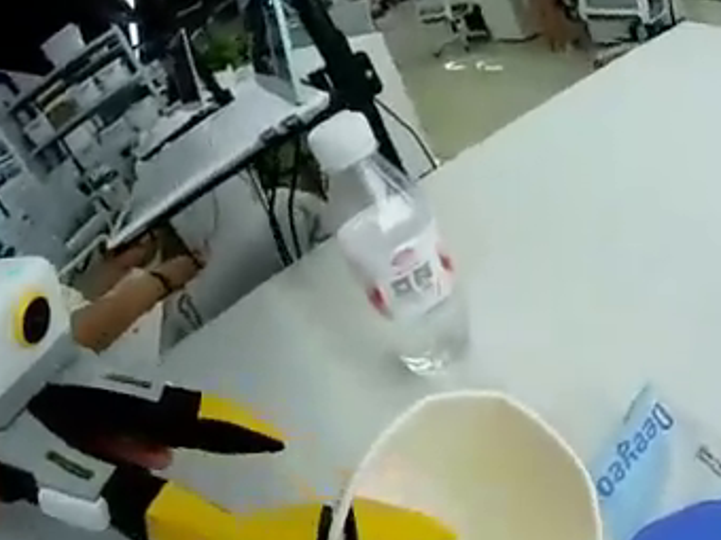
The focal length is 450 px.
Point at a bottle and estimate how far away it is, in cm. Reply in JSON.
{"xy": [380, 219], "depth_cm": 22.4}
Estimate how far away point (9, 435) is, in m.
0.16
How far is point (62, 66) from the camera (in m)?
3.68
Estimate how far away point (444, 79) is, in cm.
315.9
